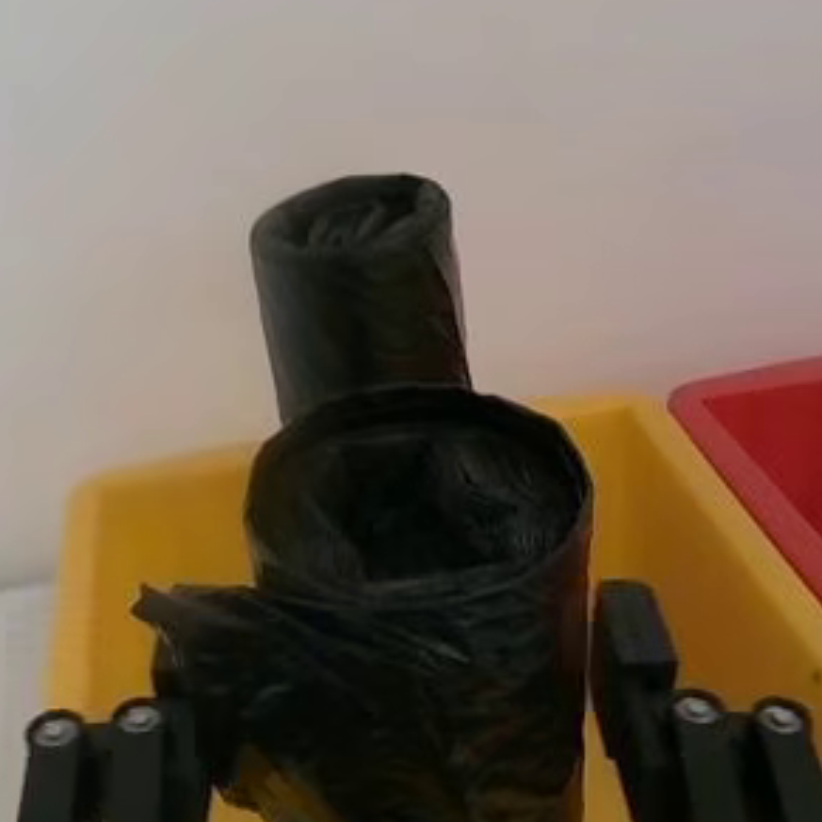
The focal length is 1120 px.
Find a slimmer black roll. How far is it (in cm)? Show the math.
Pixel: (354, 261)
Opposite edges: (260, 309), (460, 273)
Size in the image = sqrt((460 - 260)^2 + (309 - 273)^2) = 203 px
Physical size ≈ 4.3 cm
Distance = focal length * physical size / size in the image = 1120 * 4.3 / 203 = 23.7 cm
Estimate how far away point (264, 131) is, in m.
0.363
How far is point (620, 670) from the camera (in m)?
0.166
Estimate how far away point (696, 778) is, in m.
0.149
